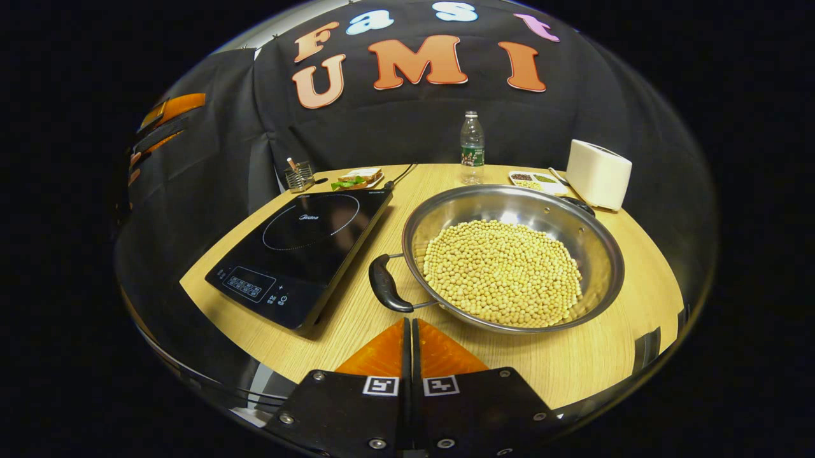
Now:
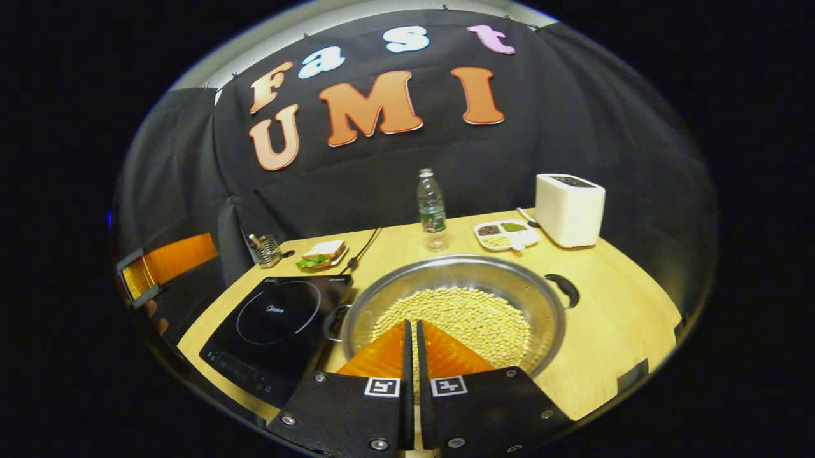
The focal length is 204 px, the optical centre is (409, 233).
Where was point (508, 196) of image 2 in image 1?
[541, 156]
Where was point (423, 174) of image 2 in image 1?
[468, 115]
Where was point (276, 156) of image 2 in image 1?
[318, 96]
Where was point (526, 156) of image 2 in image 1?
[562, 125]
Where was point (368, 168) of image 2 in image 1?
[412, 111]
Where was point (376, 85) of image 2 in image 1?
[425, 44]
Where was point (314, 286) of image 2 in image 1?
[353, 197]
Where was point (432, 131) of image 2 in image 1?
[476, 87]
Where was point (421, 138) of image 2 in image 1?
[465, 91]
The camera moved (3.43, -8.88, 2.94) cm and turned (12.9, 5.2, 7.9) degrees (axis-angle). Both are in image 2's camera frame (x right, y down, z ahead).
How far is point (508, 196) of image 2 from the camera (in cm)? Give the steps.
Match in image 1: (541, 156)
Lens distortion: too large to triangulate
Estimated depth ≈ 69.2 cm
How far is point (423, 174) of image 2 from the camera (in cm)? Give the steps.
Match in image 1: (468, 115)
Lens distortion: too large to triangulate
Estimated depth ≈ 43.7 cm
